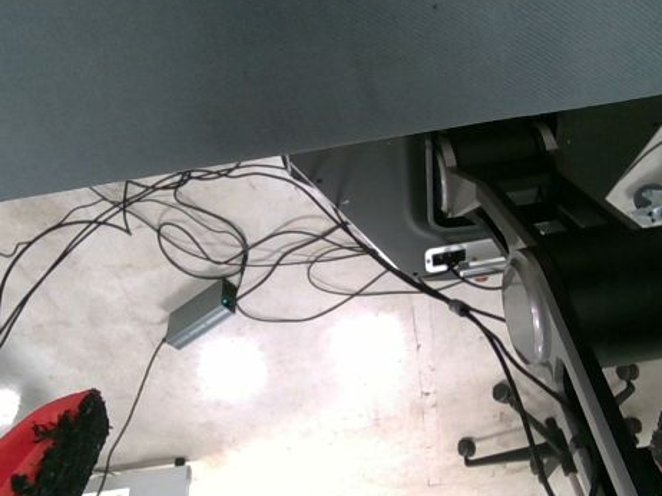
For this image, determine the depth of point (75, 456). (Unit: millimetres) Leave out the unit. Answer: 79
What's the distance from my viewpoint to point (573, 267) (millimetres)? Leave out the unit. Answer: 478
How far back from the lens is point (164, 191) (millimetres)? Leave out the unit. Answer: 1165
